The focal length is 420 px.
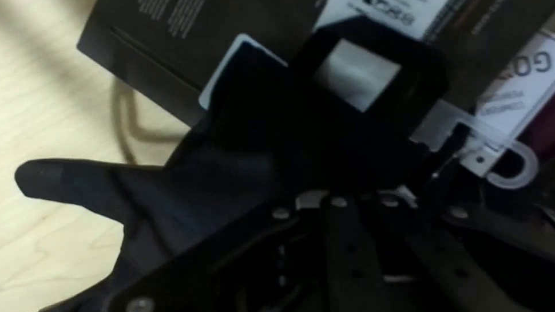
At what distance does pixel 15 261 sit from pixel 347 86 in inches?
8.73

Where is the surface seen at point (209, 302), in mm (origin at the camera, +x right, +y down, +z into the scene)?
(-15, 32, 91)

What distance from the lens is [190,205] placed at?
18.5 centimetres

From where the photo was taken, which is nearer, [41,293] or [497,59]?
[497,59]

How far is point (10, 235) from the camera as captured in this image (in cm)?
24.0

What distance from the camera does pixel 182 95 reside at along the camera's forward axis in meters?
0.18

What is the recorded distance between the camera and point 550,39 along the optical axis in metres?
0.16

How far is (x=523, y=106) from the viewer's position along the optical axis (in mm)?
166

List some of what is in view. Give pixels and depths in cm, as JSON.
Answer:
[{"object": "dark card", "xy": [208, 3], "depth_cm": 16.5}, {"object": "gloves", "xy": [220, 186], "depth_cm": 17.7}]

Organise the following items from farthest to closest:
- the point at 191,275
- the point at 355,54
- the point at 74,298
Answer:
the point at 74,298, the point at 355,54, the point at 191,275

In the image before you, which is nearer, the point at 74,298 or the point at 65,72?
the point at 65,72

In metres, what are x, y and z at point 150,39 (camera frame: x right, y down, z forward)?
(-0.054, -0.050, 0.177)

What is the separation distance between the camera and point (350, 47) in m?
0.15

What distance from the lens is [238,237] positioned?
11.0cm

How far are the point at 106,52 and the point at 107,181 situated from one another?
6.2 cm

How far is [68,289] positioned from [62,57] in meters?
0.14

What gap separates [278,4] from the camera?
0.16m

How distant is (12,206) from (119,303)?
7.30 inches
